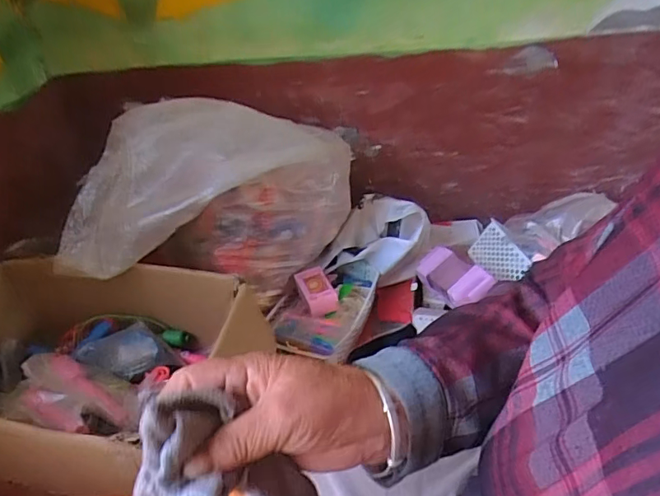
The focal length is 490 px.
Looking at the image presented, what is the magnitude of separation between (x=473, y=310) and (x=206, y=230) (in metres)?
0.750

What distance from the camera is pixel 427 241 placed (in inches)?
49.54

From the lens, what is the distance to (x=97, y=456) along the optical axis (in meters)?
0.632

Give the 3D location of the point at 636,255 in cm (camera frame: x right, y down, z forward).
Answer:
(15.1, 0.3, 24.1)

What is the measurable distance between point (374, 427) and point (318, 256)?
0.870m

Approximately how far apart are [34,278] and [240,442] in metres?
0.945

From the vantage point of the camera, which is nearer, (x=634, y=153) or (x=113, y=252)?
(x=113, y=252)

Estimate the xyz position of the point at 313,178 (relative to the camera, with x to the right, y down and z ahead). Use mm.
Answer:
(-31, -134, 942)

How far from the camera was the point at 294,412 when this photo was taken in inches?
10.06

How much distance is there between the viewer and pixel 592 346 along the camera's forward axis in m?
0.246

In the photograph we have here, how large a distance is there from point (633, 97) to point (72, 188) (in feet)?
4.881

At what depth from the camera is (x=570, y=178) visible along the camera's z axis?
123.1cm

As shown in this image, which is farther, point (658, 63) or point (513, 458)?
point (658, 63)

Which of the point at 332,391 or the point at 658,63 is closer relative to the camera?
the point at 332,391

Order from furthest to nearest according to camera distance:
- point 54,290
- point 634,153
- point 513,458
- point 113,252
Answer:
point 634,153 > point 54,290 > point 113,252 > point 513,458

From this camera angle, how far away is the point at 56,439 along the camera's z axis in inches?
25.31

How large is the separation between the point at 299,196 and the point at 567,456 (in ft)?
2.573

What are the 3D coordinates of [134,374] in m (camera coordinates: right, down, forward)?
(-0.348, 0.225, 0.867)

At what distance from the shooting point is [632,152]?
3.850ft

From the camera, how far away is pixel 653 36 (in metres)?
1.019

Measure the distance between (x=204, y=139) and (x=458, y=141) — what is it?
636mm

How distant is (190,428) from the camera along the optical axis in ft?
0.815

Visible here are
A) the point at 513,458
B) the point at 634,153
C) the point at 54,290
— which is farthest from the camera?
the point at 634,153
